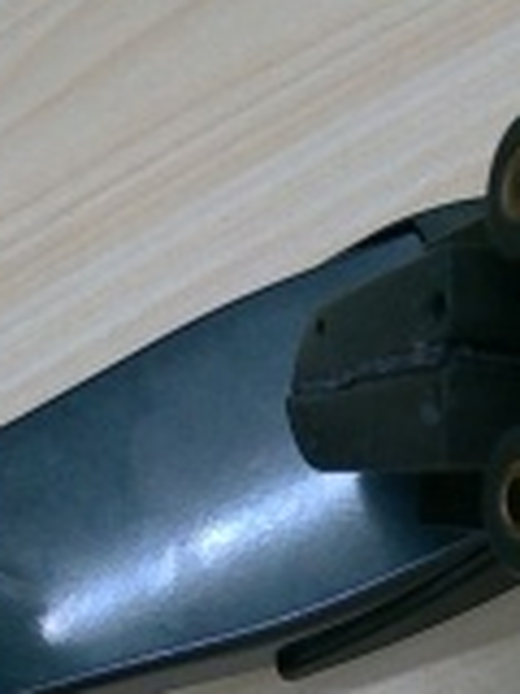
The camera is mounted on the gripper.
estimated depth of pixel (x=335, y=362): 9 cm
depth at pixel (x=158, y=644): 11 cm
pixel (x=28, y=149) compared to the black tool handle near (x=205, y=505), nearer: the black tool handle near (x=205, y=505)
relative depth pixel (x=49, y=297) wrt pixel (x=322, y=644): 5 cm
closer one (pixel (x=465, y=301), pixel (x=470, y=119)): pixel (x=465, y=301)
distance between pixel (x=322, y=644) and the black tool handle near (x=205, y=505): 2 cm
